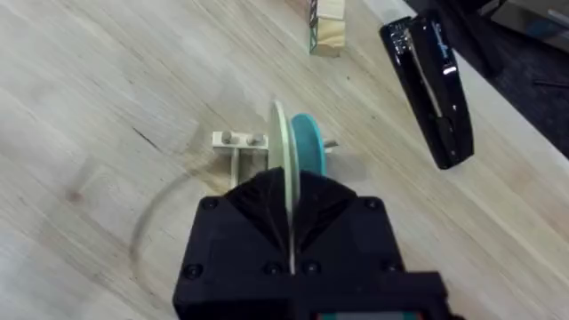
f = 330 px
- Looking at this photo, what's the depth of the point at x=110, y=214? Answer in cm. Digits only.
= 31.5
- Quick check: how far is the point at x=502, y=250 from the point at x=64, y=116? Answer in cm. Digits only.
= 51.7
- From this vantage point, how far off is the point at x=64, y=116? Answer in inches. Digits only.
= 12.2
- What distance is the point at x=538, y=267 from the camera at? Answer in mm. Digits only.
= 418
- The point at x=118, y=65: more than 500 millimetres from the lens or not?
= No
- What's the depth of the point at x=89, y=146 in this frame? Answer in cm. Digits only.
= 31.4
